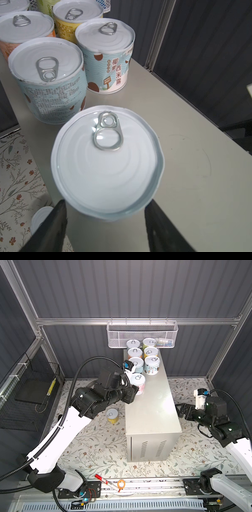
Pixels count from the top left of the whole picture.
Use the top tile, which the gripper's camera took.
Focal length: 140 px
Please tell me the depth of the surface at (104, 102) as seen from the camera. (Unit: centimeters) It's roughly 20.0 cm from the lens.
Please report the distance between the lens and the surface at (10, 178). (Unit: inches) It's 16.6 in away.
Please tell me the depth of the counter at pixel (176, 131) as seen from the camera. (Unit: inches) I'd estimate 7.6 in.
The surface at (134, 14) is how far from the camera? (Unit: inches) The surface at (134, 14) sits about 22.9 in away.
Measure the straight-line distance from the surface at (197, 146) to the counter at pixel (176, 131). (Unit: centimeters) ~2.9 cm
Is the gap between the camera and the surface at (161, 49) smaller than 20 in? Nope.
